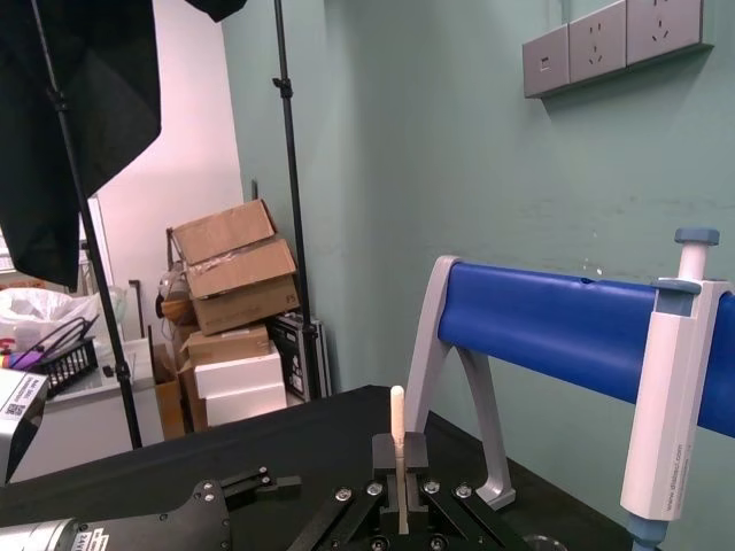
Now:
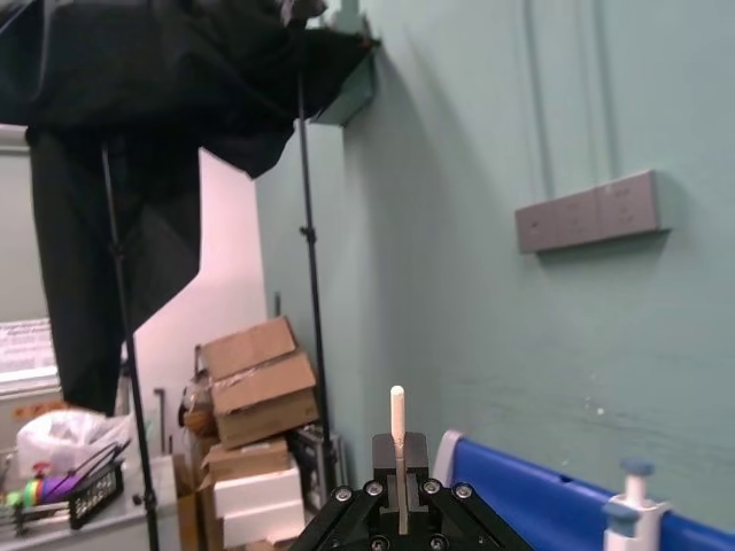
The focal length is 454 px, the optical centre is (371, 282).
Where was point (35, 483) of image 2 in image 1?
[2, 358]
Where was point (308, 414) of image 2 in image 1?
[289, 302]
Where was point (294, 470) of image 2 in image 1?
[275, 354]
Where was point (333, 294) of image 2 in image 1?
[313, 174]
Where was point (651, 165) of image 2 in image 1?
out of view
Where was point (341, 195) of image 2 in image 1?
[321, 58]
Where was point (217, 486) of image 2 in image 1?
[198, 369]
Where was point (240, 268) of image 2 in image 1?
[214, 154]
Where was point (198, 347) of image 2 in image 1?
[169, 230]
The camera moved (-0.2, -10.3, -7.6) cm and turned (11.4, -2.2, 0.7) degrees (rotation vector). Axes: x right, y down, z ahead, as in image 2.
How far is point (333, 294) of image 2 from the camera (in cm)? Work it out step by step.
Match in image 1: (313, 174)
Lens distortion: small
Without the rotation = (313, 174) rotated by (-11.4, 2.2, -0.7) degrees = (331, 267)
Disparity in y = 267 − 294 = -27 px
Pixels from centre = 267 − 282 = -15 px
Depth = (focal length × move down − pixels from centre × move ahead) ÷ disparity = (454 × (-10.3) − (-15) × (-7.6)) ÷ (-27) = (-4676.2 − 114) ÷ (-27) = -4790.2 ÷ (-27) = 177.4 cm
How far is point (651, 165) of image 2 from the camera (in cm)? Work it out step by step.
Match in image 1: out of view, so can't triangulate
Estimated depth ≈ 67.4 cm
